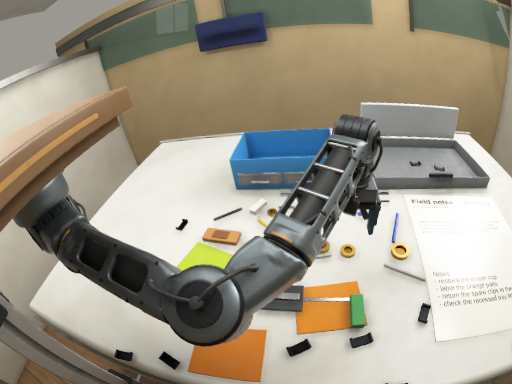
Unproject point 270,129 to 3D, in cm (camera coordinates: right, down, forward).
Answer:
(12.5, -54.1, 211.9)

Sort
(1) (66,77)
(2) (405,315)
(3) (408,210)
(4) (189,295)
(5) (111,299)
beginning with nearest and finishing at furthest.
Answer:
(4) (189,295), (2) (405,315), (5) (111,299), (3) (408,210), (1) (66,77)

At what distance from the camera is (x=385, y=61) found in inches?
61.77

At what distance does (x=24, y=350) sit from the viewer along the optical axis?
0.129 m

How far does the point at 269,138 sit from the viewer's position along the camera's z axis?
3.944 feet

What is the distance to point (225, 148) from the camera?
144.7 centimetres

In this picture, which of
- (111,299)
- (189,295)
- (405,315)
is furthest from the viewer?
(111,299)

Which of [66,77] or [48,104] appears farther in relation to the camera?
[66,77]

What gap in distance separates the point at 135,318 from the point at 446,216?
3.639 feet

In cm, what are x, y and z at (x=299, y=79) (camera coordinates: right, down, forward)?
(34.1, -88.2, 181.0)

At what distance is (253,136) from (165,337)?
955mm

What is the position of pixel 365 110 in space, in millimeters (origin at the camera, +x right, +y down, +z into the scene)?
(544, -405, 1119)

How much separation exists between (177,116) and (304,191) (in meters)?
2.127

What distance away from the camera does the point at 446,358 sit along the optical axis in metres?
0.381

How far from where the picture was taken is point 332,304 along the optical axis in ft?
1.924

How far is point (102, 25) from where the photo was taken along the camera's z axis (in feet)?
5.481

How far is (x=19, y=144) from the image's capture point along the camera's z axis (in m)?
0.164

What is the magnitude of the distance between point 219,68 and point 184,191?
1237 millimetres

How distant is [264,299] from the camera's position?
0.275m

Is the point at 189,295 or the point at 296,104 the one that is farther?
the point at 296,104

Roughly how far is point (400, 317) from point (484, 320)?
268 mm

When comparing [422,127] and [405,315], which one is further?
[422,127]

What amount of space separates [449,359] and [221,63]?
217.8cm
